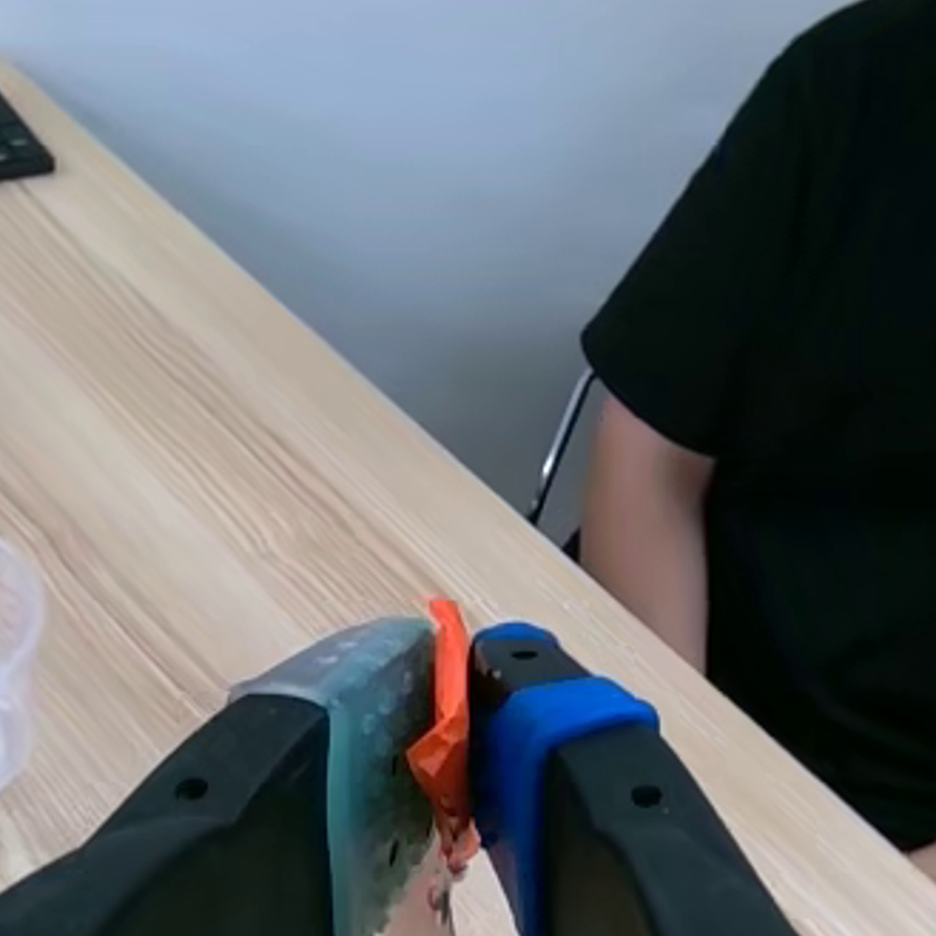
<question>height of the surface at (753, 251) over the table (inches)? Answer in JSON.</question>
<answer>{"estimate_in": 4.7}</answer>
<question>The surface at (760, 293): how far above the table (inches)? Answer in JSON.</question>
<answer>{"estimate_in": 4.0}</answer>
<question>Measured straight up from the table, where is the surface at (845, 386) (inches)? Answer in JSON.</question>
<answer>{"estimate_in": 3.3}</answer>
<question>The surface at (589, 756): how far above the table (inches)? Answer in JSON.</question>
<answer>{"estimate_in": 13.5}</answer>
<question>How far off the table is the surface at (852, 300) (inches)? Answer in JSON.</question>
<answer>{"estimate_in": 5.0}</answer>
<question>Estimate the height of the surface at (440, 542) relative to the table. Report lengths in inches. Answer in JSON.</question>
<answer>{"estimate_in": 0.0}</answer>
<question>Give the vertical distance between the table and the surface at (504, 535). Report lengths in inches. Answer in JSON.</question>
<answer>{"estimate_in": 0.0}</answer>
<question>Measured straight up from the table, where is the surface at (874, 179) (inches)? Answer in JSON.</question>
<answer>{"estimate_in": 7.1}</answer>
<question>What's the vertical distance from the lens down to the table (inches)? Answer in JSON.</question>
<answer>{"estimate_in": 16.6}</answer>
